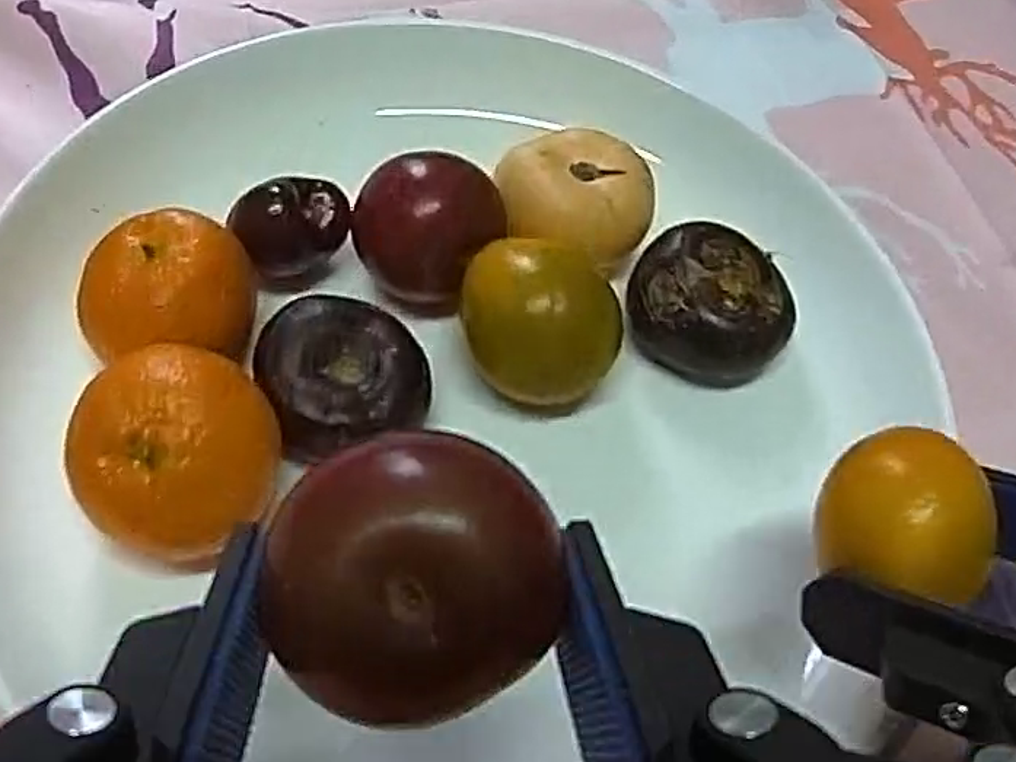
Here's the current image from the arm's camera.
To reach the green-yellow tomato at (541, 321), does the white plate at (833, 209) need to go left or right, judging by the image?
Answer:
left
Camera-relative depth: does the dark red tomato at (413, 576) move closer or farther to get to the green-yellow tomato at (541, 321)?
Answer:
farther
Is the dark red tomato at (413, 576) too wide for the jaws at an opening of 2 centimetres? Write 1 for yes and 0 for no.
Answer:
1
